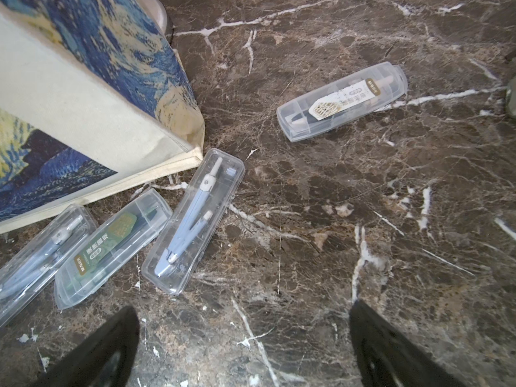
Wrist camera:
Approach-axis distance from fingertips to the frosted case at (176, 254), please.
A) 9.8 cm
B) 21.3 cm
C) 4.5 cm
A

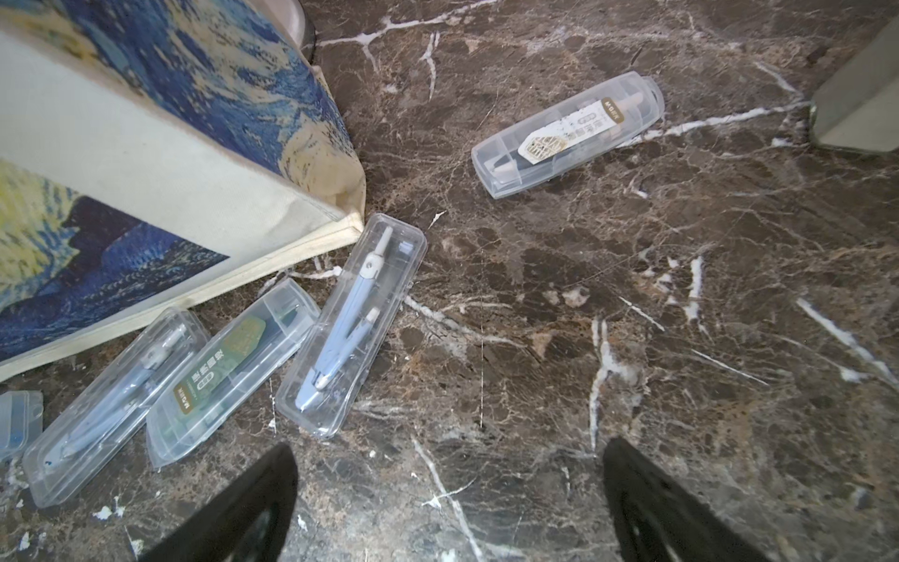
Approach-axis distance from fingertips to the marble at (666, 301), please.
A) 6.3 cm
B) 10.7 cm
B

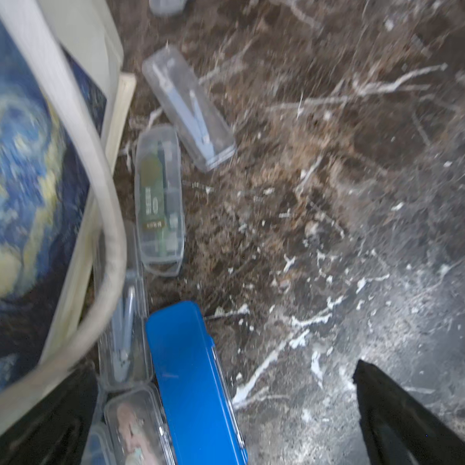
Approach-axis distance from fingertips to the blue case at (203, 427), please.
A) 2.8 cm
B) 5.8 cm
B

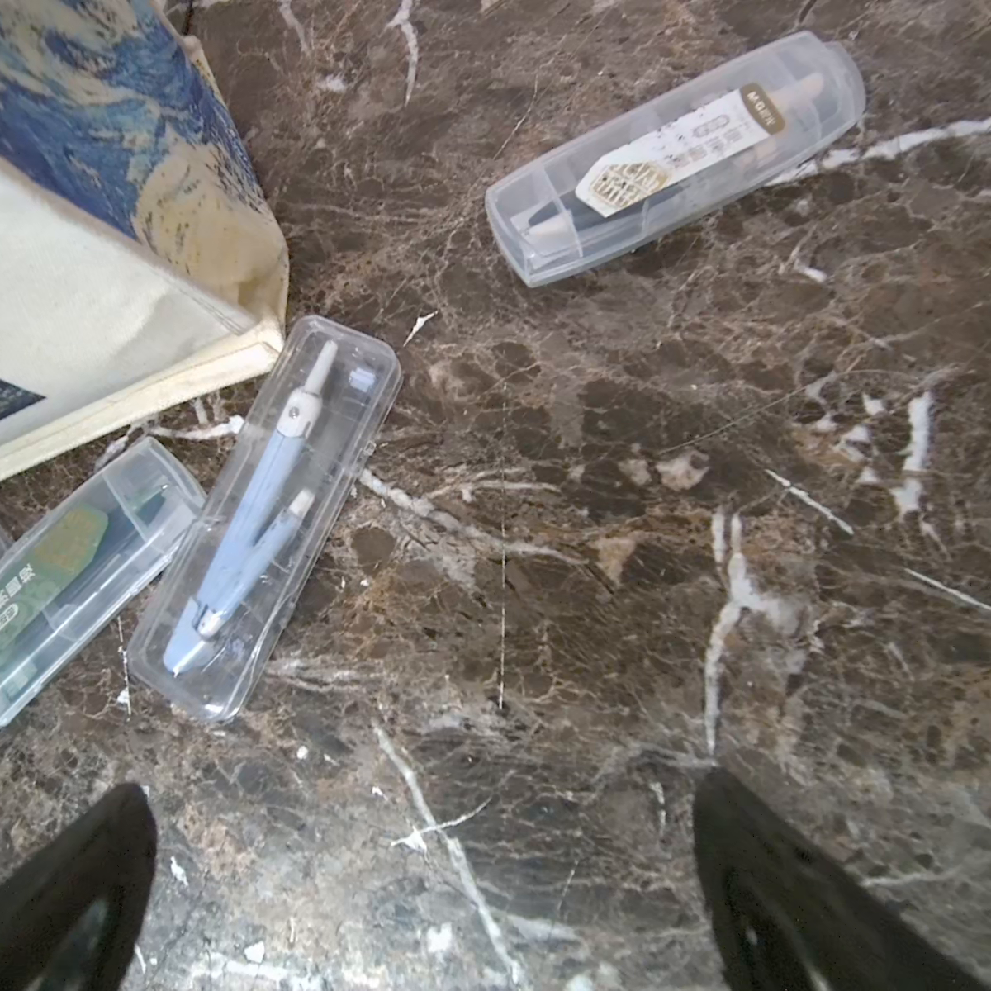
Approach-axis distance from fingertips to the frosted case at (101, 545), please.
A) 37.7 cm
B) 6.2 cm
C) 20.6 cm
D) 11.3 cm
D

